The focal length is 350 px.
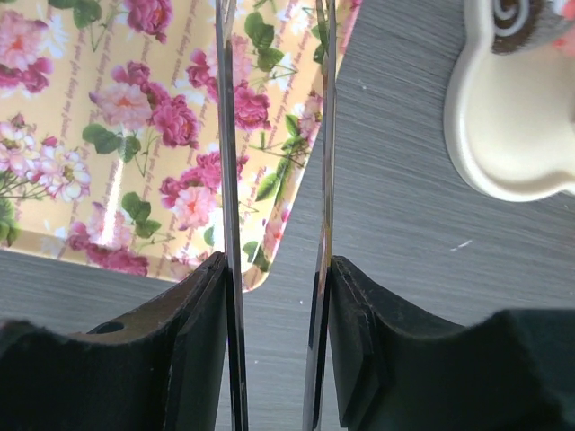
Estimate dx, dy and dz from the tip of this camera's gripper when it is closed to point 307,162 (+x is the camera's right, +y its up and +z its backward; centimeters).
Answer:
(1.8, 6.1, -12.5)

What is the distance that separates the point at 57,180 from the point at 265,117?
0.15m

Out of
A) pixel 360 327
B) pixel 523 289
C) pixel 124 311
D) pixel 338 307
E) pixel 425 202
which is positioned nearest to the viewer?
pixel 360 327

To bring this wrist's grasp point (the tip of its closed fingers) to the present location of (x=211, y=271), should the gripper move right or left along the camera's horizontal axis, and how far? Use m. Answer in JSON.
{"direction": "left", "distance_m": 0.022}

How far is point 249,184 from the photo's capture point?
267 mm

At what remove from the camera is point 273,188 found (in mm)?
273

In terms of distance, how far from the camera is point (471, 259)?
0.34 metres

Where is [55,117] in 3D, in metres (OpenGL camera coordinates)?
(-0.152, 0.065, -0.227)

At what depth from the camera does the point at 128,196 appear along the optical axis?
0.25m

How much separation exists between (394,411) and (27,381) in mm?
61

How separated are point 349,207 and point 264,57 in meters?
0.13

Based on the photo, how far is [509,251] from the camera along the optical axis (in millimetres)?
344

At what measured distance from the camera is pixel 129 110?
0.23m

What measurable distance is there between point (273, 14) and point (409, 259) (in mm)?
230

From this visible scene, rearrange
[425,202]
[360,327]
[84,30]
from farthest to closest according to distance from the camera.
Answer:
[425,202] → [84,30] → [360,327]

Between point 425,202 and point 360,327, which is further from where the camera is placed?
point 425,202

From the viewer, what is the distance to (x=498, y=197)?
305 mm

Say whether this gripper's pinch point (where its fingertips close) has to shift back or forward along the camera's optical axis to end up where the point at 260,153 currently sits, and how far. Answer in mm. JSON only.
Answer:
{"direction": "forward", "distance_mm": 112}

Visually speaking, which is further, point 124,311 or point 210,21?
point 124,311

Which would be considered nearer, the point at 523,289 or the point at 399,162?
the point at 399,162

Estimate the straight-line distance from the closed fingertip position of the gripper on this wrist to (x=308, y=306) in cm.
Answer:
18.2

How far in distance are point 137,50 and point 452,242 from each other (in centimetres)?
30.0

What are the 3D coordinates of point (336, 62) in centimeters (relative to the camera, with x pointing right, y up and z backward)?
(3.3, 10.6, -24.0)

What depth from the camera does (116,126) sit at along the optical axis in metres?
0.23

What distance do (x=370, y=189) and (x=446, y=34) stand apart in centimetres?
12.9

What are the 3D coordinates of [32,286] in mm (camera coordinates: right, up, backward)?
(-194, -53, -265)

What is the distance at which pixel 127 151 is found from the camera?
242 millimetres
